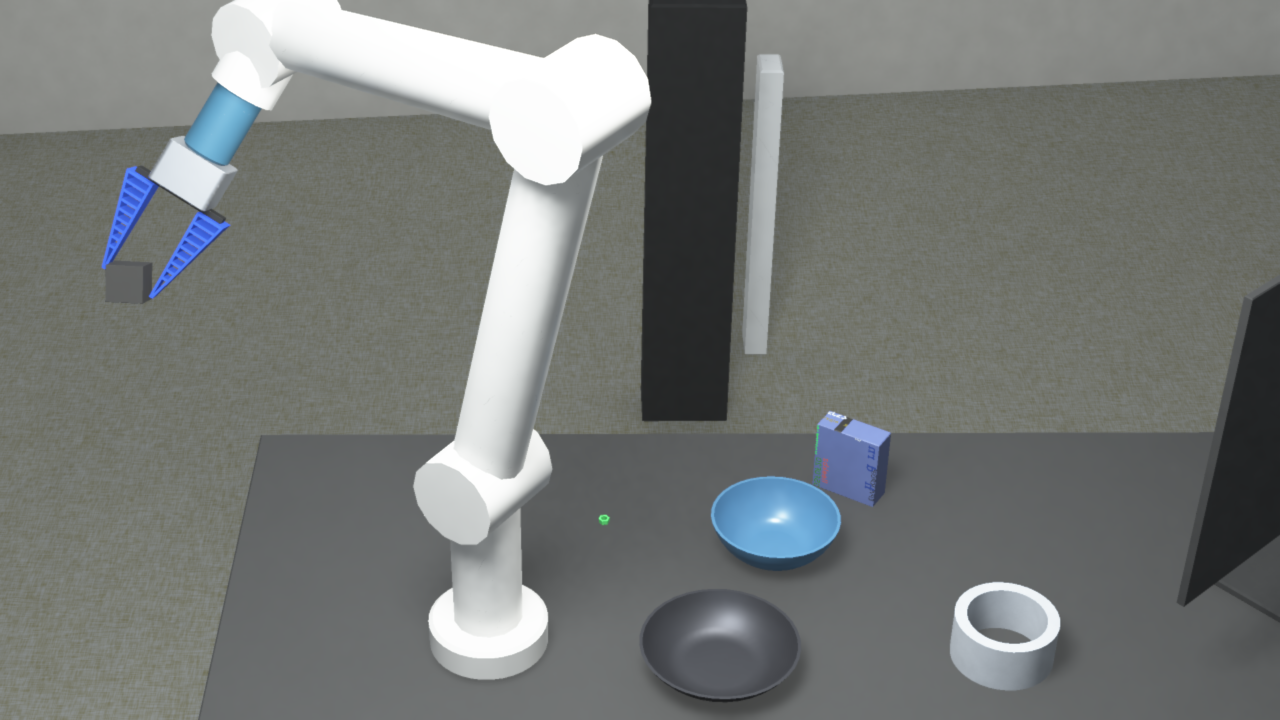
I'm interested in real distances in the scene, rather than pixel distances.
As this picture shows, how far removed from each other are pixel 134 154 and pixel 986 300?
1854 millimetres

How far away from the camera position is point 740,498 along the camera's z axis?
204.7cm

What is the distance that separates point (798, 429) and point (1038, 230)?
0.891 m

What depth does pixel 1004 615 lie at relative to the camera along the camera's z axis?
6.311ft

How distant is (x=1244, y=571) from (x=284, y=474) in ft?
3.266

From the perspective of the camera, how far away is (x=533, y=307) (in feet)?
5.305

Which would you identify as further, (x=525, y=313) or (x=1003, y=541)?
(x=1003, y=541)

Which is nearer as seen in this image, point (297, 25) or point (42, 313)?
point (297, 25)

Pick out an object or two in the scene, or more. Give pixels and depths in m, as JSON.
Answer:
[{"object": "cube", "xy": [128, 282], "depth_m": 1.943}]

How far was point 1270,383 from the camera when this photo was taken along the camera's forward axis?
5.662 feet

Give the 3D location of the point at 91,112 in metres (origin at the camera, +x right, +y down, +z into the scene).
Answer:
(-1.208, -0.545, 4.383)

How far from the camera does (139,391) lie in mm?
3583

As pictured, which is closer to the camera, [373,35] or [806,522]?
[373,35]

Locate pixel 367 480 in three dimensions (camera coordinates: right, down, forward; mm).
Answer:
(-289, 128, 2110)

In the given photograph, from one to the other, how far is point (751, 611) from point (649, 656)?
0.120 metres

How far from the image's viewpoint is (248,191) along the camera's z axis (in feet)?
13.748

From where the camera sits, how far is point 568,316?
12.501ft

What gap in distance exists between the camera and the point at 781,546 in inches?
79.69
